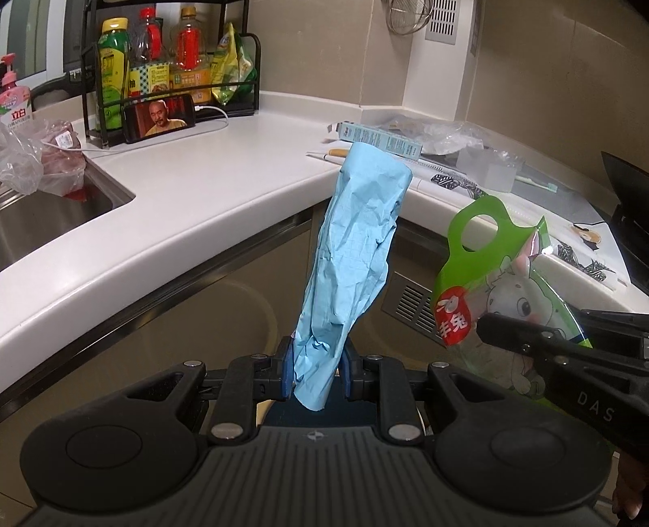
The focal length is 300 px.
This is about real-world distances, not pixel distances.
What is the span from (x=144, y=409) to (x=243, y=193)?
0.27 meters

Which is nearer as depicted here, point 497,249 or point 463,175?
point 497,249

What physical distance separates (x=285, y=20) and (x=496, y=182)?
605 mm

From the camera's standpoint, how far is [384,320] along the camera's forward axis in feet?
1.69

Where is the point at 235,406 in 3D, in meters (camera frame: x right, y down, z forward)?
(-0.022, 0.033, 0.070)

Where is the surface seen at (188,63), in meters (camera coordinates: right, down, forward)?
(-0.291, -0.457, 0.498)

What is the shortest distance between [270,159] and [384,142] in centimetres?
18.2

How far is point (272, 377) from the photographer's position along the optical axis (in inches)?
3.89

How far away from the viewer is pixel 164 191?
30.3 centimetres

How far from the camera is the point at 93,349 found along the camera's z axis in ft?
0.67

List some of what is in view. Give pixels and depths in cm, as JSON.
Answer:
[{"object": "white counter", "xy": [227, 195], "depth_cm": 30.2}, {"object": "crumpled blue paper bag", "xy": [357, 260], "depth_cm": 14.3}]

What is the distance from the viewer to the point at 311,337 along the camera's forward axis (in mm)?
138

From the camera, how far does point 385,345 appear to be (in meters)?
0.54

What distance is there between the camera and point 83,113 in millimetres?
479

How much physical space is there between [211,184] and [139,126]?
338 millimetres

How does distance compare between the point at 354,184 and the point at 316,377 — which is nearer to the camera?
the point at 316,377

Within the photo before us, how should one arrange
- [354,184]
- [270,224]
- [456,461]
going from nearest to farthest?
[456,461]
[354,184]
[270,224]

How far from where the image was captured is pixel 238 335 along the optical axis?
380mm
